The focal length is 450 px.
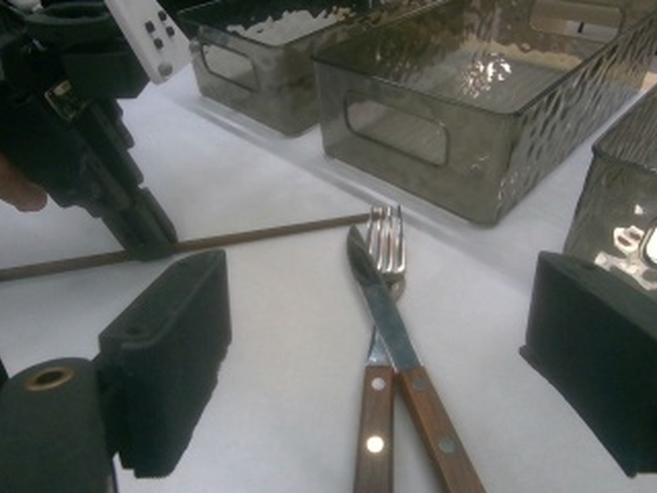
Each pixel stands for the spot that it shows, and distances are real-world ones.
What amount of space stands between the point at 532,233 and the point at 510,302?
0.061m

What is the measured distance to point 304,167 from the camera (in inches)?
13.63

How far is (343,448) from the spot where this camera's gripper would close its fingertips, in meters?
0.107

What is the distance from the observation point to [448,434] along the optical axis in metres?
0.174

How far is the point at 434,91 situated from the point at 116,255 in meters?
0.308

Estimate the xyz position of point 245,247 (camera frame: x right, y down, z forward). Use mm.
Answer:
(-52, 1, 284)

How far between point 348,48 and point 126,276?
0.221 metres

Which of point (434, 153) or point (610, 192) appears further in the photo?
point (434, 153)

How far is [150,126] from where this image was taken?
0.421 metres

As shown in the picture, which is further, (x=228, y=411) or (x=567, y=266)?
(x=228, y=411)

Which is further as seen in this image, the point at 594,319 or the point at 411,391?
the point at 411,391

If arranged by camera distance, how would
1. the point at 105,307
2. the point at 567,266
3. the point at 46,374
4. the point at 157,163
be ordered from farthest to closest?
the point at 157,163 → the point at 105,307 → the point at 567,266 → the point at 46,374

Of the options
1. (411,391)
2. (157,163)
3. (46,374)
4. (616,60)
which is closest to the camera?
(46,374)

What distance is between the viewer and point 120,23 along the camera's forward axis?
180 millimetres

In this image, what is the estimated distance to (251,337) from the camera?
231mm

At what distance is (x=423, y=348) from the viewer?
8.55 inches

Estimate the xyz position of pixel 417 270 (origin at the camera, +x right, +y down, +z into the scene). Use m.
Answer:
(0.051, 0.014, 0.256)

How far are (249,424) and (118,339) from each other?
0.481 feet

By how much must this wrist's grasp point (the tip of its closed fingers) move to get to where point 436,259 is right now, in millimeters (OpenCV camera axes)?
(52, 1, 148)

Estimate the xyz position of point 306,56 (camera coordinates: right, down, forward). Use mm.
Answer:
(-17, -148, 346)

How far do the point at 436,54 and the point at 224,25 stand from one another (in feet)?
0.696

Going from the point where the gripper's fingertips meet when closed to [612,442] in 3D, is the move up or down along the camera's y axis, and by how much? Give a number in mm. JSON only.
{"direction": "down", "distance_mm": 28}

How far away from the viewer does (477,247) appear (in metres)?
0.265

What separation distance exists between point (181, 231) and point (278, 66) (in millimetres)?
144

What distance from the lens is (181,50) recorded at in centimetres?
21.6

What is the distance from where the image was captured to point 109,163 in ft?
0.853

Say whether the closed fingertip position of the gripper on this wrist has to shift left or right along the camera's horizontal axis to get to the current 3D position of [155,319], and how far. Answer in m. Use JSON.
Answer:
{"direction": "left", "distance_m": 0.038}
